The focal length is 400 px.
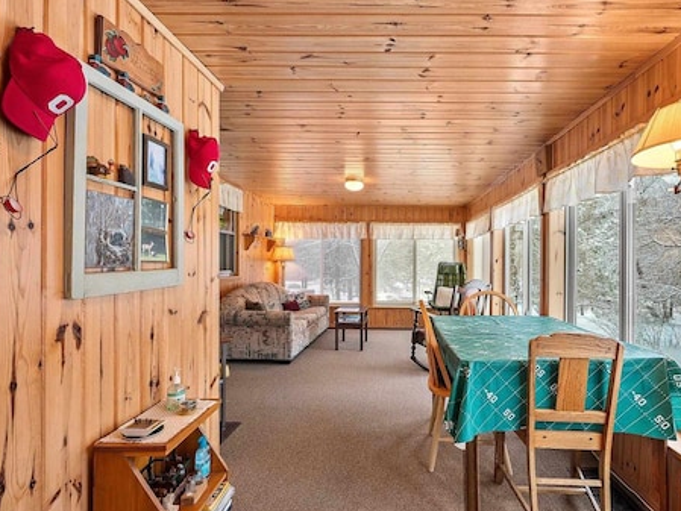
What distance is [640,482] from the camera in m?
1.88

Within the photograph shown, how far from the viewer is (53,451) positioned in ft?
4.21

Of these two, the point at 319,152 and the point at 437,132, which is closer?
the point at 437,132

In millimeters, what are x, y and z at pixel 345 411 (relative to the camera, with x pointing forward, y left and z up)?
(3375, -61, -1308)

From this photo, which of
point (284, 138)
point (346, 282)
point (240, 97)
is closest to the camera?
point (240, 97)

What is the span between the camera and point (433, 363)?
2.37 metres

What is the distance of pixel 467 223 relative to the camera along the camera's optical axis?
6.91 metres

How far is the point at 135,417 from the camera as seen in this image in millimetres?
1614

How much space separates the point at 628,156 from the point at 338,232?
18.8 ft

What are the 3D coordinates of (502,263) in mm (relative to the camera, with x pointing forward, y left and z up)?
(5099, -2175, -100)

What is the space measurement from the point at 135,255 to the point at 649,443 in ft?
8.08

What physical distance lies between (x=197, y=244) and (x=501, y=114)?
2.17 m

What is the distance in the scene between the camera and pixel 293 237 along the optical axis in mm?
7651

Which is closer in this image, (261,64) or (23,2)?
(23,2)

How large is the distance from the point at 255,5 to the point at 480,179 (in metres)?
3.87

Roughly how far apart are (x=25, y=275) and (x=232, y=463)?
188 centimetres

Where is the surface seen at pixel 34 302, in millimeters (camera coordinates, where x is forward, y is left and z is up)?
(1223, 816, -129)

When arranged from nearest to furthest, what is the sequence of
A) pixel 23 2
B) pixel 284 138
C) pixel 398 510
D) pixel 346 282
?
pixel 23 2, pixel 398 510, pixel 284 138, pixel 346 282

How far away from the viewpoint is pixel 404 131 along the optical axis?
3.22m

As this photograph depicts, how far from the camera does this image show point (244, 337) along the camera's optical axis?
5129 mm

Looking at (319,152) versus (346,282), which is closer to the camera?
(319,152)

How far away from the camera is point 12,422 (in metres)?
1.16

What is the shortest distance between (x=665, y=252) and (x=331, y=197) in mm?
5230
